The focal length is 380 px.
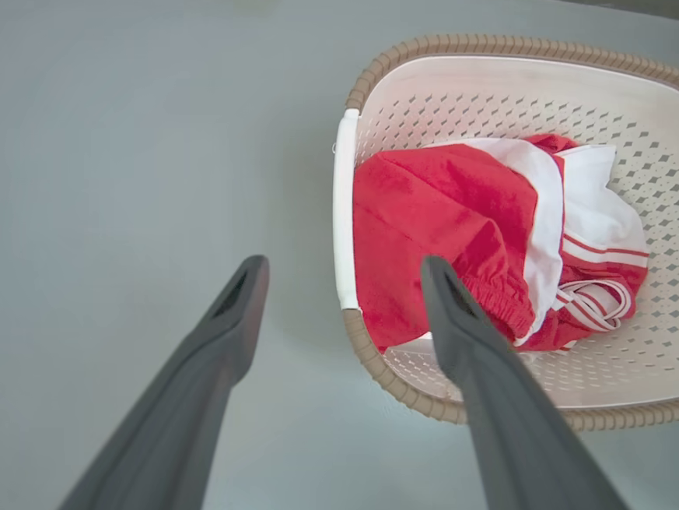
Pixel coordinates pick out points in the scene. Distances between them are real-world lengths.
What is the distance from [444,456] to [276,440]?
0.140 metres

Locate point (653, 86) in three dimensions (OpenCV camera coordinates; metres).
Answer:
(0.222, -0.119, 0.260)

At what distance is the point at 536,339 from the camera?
291 mm

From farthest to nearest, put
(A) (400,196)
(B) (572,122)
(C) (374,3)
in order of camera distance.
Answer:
(C) (374,3)
(B) (572,122)
(A) (400,196)

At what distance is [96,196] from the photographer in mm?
313

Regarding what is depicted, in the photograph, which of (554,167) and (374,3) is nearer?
(554,167)

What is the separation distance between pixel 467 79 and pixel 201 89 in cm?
23.2

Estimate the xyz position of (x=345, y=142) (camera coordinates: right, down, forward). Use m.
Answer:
(0.003, -0.059, 0.199)

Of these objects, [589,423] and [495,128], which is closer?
[589,423]

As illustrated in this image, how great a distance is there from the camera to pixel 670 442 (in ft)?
1.122

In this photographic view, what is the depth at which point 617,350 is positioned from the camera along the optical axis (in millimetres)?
274

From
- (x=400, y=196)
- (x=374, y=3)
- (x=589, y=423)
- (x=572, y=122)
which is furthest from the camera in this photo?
(x=374, y=3)

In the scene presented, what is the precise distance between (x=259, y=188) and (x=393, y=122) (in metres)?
0.130

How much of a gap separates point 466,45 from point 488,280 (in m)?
0.158

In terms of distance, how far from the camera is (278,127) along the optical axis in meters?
0.345

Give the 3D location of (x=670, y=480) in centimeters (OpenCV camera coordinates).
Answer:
(30.2, 20.6, 33.7)

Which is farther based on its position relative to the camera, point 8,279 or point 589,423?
point 8,279

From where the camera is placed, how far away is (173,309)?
307 mm

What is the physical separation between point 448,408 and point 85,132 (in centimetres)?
35.6

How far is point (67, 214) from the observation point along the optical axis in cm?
30.7

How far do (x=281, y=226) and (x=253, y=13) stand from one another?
21.6cm

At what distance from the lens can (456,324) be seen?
82 millimetres

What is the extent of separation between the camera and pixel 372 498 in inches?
12.03
